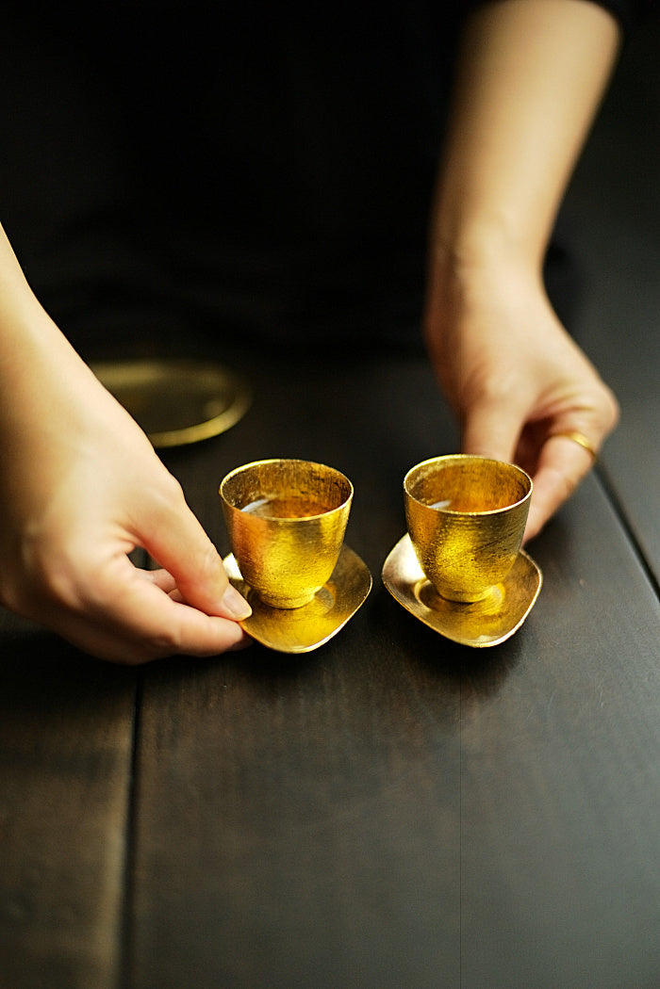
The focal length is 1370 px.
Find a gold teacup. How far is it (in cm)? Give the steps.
Location: (285, 526)
Edges: (285, 460), (287, 607)
Size in pixels = sqrt((287 - 285)**2 + (607 - 460)**2) = 147 px
Physical size ~ 5.8 cm
Depth = focal length * physical size / size in pixels = 1370 * 5.8 / 147 = 54.1 cm
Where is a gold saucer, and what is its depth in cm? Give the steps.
Location: (457, 614)
Edges: (384, 582), (531, 610)
Size in pixels = sqrt((531 - 384)**2 + (610 - 582)**2) = 150 px
Physical size ~ 6.1 cm
Depth = focal length * physical size / size in pixels = 1370 * 6.1 / 150 = 55.7 cm
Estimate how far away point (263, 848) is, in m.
0.471
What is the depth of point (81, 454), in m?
0.512
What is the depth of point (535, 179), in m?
0.712
